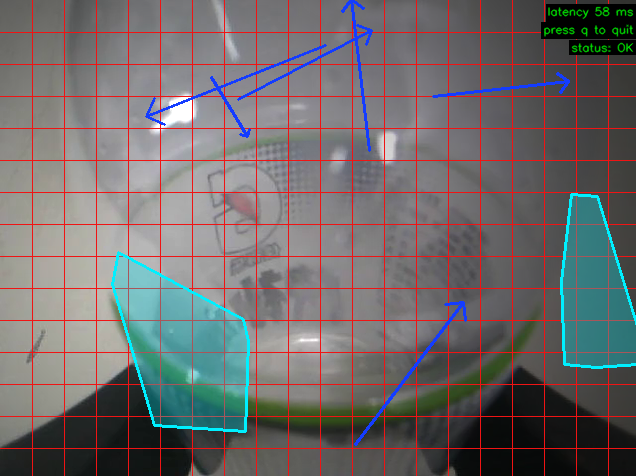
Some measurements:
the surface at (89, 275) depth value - 23 cm.
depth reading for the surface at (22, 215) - 24 cm.
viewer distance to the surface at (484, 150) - 31 cm.
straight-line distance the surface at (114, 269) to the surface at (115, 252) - 1 cm.
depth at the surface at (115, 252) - 24 cm.
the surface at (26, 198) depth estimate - 25 cm.
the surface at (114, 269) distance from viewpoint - 23 cm.
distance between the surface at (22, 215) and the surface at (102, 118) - 7 cm.
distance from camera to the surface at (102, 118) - 28 cm.
